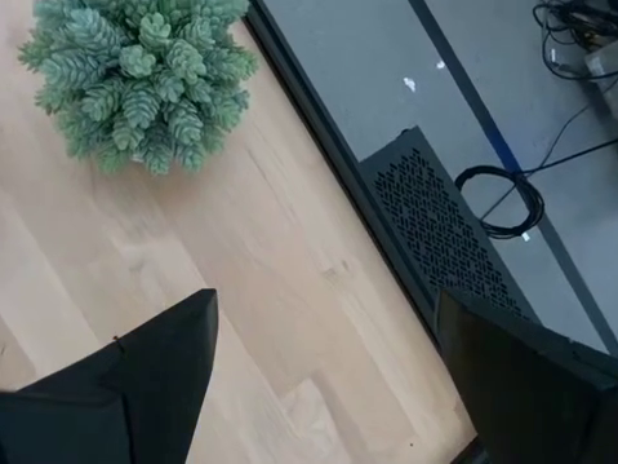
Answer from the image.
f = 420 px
Q: Would shoving the pale-green spiky ball leftward bring it closer to the middle of the picture?
A: no
Q: Would a small rightward step of the gripper, as seen by the wrist camera, shrink its side-to-side gap to the pale-green spiky ball?
A: no
